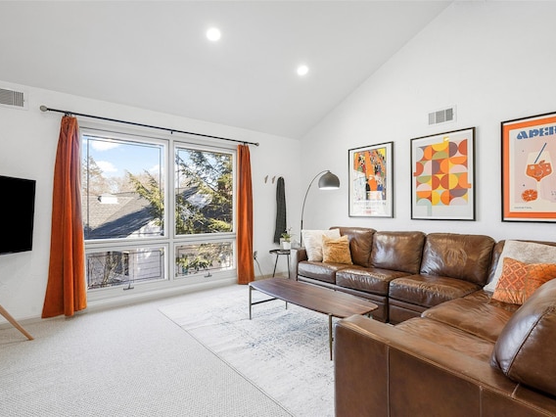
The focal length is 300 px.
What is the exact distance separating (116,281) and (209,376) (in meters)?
2.35

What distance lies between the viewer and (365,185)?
174 inches

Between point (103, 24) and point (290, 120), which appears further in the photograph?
point (290, 120)

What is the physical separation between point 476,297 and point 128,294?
3910mm

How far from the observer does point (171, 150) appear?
14.1ft

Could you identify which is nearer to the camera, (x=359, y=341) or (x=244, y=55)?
(x=359, y=341)

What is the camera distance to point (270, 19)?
3.23m

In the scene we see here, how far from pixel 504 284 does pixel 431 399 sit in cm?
173

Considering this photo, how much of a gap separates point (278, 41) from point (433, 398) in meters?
3.67

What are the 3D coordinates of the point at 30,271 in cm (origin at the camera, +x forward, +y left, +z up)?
(328, 263, -67)

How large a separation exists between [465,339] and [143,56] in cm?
389

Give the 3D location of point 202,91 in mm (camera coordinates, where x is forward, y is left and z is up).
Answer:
(3992, 1002, 1559)

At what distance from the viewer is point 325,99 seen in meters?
4.69

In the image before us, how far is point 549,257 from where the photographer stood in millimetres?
2298

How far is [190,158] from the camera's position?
180 inches

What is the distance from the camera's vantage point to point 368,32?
3.61 meters

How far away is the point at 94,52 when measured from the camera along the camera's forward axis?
10.3 ft

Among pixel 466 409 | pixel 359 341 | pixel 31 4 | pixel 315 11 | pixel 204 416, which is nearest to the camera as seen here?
pixel 466 409

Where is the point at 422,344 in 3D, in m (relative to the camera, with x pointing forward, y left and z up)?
(1.19, -0.60, -0.56)

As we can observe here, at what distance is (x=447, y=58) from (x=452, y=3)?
0.62m

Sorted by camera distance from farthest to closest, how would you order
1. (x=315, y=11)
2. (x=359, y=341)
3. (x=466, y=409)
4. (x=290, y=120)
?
1. (x=290, y=120)
2. (x=315, y=11)
3. (x=359, y=341)
4. (x=466, y=409)

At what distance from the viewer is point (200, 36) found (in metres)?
3.25
